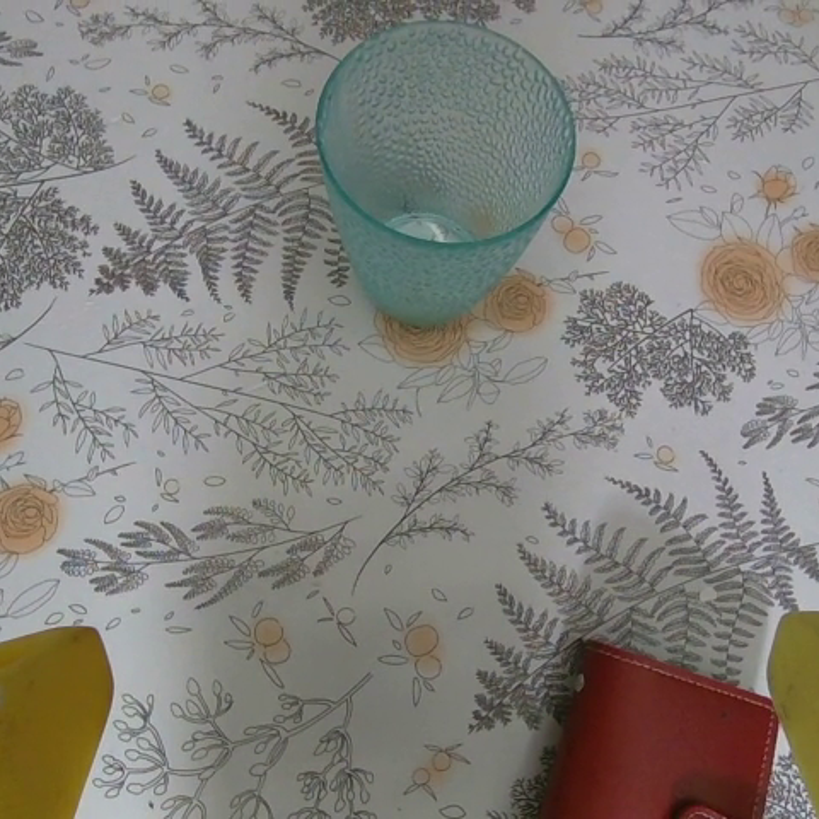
Q1. What is the lateral distance, with direction, from the gripper tips to the teal cup near column 447, row 162, in cm?
A1. 0.6 centimeters right.

Q2. the 3d offset from hand to the card holder near column 662, row 743 in hand frame
(Unit: cm)
A2. The fingertips need to go 8.1 centimeters right, 13.4 centimeters down and 8.8 centimeters forward.

Q3. To line the tool tip up with the teal cup near column 447, row 162, do you move up or down in the image?
A3. It's up.

Q4. how far in front of the tool tip is the teal cup near column 447, row 162, along the approach
(Unit: cm)
A4. The teal cup near column 447, row 162 is 20.8 centimeters ahead.

